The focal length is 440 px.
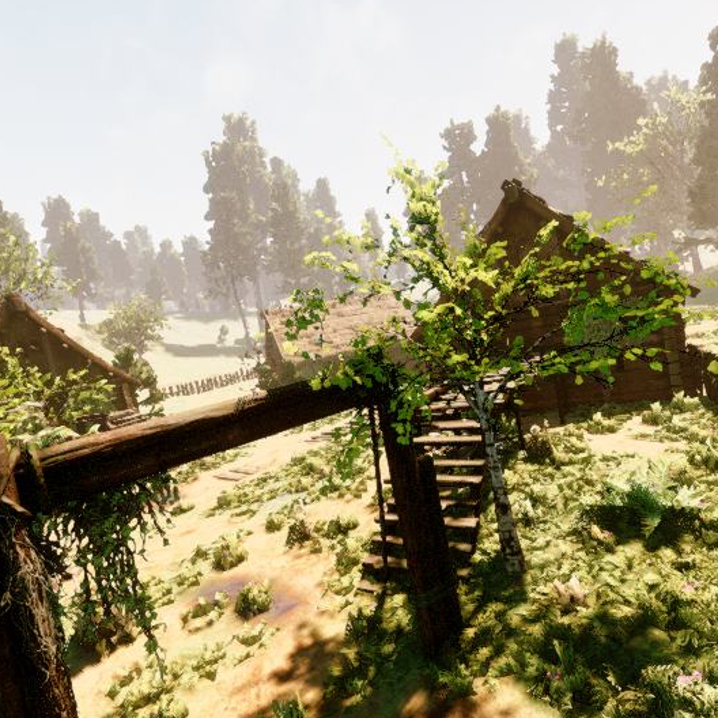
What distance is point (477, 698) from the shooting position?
4324 mm

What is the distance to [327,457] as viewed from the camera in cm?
1392

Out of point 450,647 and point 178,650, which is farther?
point 178,650

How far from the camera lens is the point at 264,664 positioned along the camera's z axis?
581cm

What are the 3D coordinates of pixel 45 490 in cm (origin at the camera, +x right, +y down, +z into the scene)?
(-216, 91, 311)

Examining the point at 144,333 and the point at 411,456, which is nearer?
the point at 411,456

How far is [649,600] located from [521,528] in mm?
2104

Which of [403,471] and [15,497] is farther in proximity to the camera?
[403,471]

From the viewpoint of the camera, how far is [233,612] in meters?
7.15

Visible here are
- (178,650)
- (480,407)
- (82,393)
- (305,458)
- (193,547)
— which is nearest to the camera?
(480,407)

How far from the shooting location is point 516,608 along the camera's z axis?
5301 millimetres

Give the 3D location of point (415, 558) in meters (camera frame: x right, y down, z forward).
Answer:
(0.65, 2.25, 4.95)

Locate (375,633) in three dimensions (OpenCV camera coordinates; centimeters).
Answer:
(23, 356, 572)

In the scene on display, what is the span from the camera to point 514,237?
15260 millimetres

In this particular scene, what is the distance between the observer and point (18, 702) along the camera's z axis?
2900 millimetres

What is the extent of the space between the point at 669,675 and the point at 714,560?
6.98ft

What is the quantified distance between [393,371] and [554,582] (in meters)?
3.25

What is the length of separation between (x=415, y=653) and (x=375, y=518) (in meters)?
2.37

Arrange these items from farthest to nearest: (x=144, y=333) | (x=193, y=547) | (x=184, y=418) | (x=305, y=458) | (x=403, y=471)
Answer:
(x=144, y=333) > (x=305, y=458) > (x=193, y=547) > (x=403, y=471) > (x=184, y=418)

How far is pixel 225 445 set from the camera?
12.7 ft

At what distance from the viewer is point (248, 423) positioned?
4.02 m

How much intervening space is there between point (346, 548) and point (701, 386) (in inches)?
459

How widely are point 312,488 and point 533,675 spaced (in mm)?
7769
